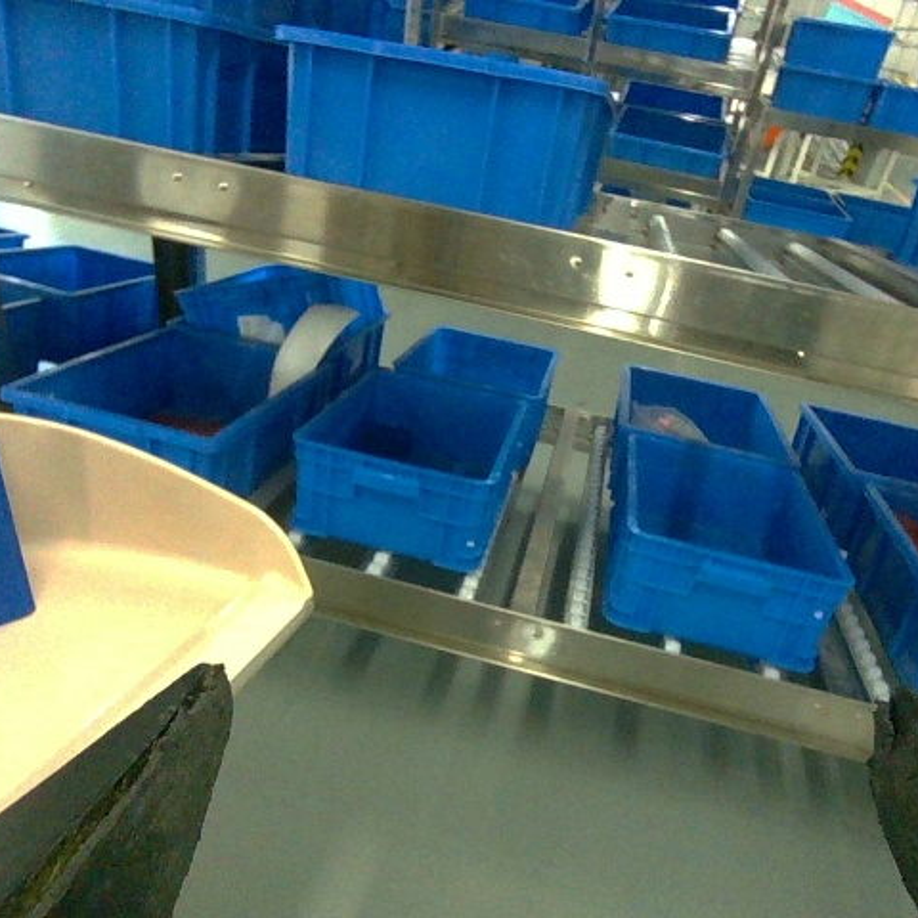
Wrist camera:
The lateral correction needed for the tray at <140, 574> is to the left.
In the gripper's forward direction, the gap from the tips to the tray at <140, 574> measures 0.163 m.
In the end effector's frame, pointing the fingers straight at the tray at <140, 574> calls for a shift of 0.147 m left and 0.117 m down.
